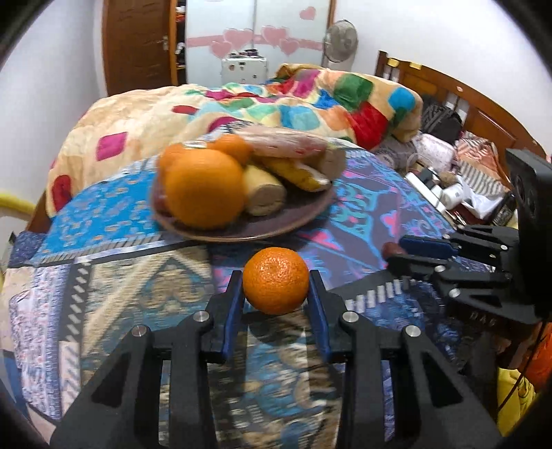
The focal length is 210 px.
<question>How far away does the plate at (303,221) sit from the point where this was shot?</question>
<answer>16.2 cm.</answer>
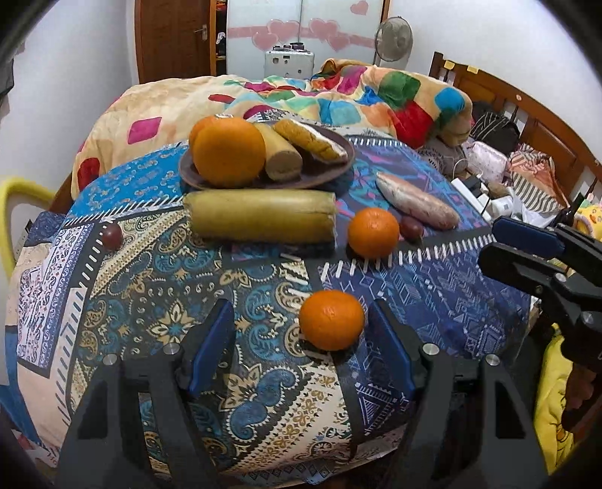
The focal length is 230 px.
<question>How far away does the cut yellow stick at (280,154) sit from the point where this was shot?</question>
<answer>19.2 cm.</answer>
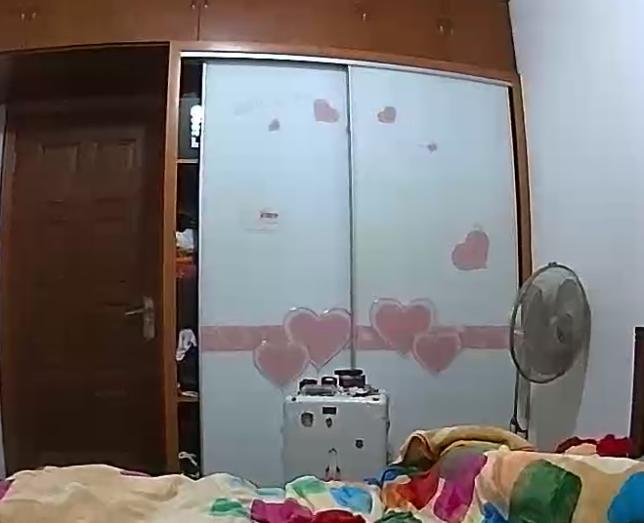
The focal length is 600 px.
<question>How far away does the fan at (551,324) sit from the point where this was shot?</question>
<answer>200.4 cm.</answer>
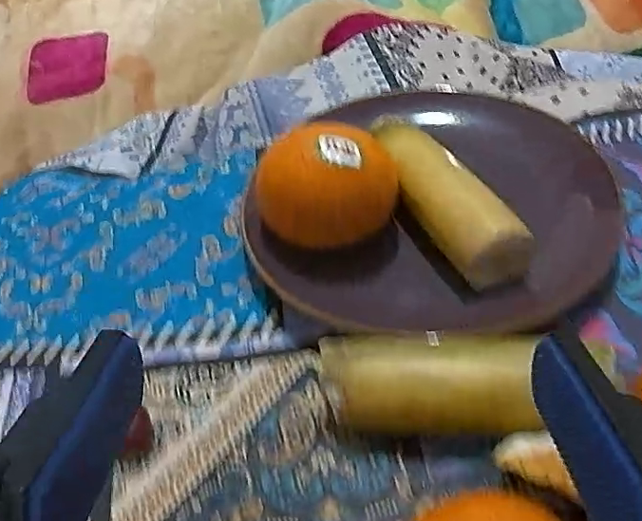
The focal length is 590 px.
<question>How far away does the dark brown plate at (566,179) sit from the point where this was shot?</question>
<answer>29.5 cm.</answer>
